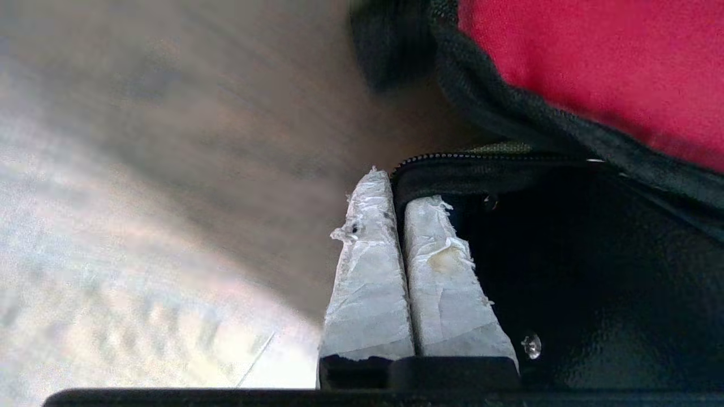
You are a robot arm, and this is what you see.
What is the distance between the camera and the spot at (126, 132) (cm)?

15.0 centimetres

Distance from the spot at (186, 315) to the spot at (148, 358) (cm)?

4.1 centimetres

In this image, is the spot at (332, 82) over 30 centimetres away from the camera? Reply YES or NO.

NO

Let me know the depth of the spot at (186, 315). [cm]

19.8 centimetres

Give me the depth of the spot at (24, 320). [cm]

18.1 centimetres

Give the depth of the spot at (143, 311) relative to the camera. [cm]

19.1 centimetres

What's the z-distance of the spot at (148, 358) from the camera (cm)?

20.9 centimetres

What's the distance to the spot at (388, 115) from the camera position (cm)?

16.8 centimetres

